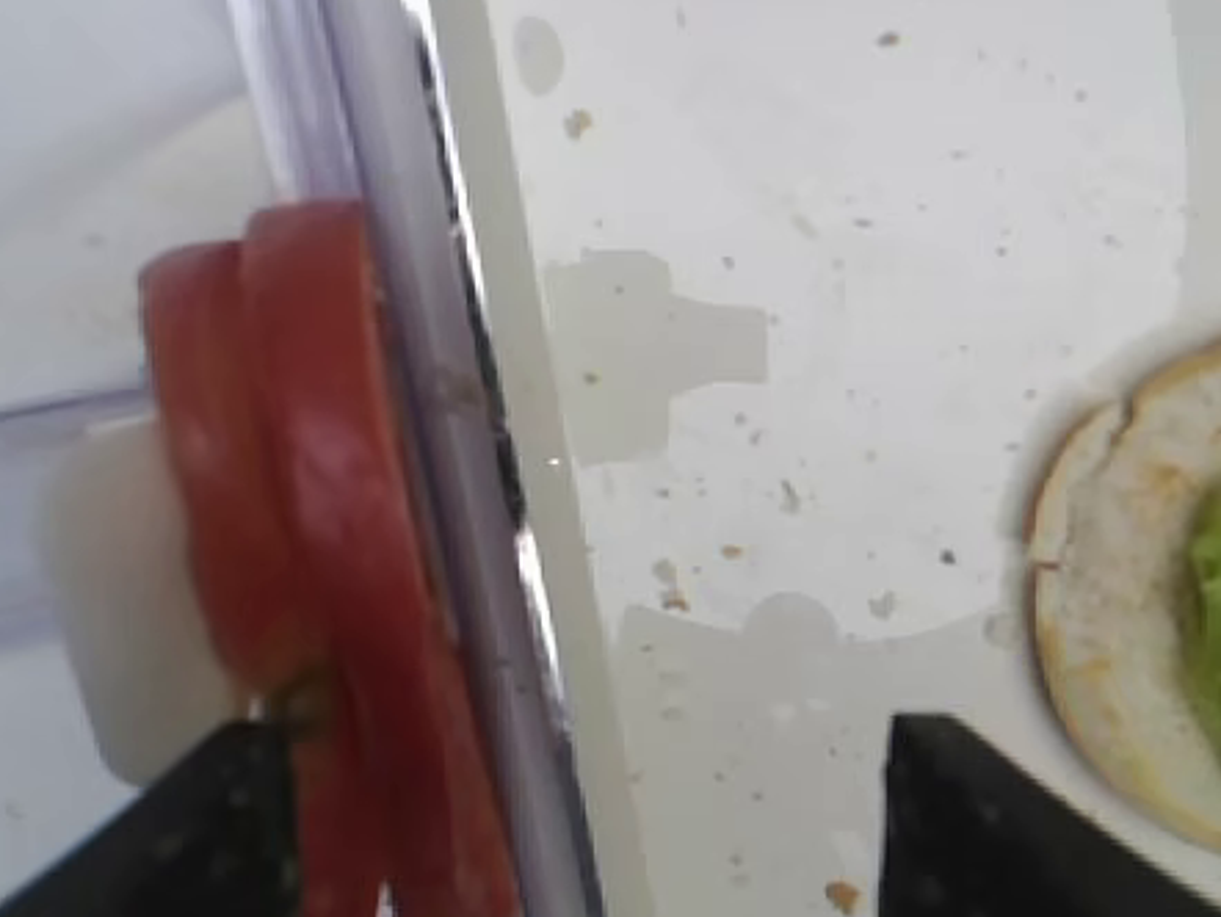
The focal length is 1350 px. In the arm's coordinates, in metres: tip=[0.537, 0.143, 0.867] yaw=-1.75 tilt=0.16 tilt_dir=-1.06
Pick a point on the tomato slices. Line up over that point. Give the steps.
Tomato slices: pixel (319, 597)
Where the gripper would land: (514, 538)
Offset right in the picture ≈ -0.025 m
Offset up in the picture ≈ 0.012 m (as if seen from straight overhead; perspective puts the point's pixel below the landing spot)
Picture right, in the arm's axes = (cos(yaw), sin(yaw)) = (cos(-1.75), sin(-1.75)) = (-0.178, -0.984)
Picture up, in the arm's axes = (-sin(yaw), cos(yaw)) = (0.984, -0.178)
Move = offset right · picture right + offset up · picture up = -0.025 · (-0.178, -0.984) + 0.012 · (0.984, -0.178) = (0.016, 0.022) m
Goal = tip + move = (0.537, 0.143) + (0.016, 0.022) = (0.553, 0.165) m
Length of the move = √(0.016² + 0.022²) = 0.027 m
Lined up to begin with (within 0.02 m)? 0.027 ≥ 0.02, so no
